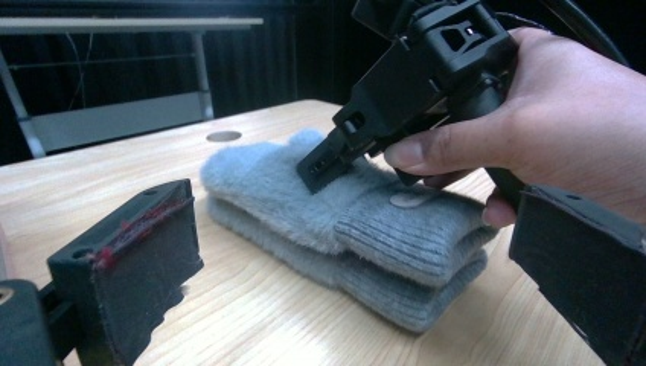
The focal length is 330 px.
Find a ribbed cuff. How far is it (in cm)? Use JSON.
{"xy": [412, 244], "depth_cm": 15.8}
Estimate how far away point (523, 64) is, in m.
0.146
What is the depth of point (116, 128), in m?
1.598
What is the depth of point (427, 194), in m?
0.185
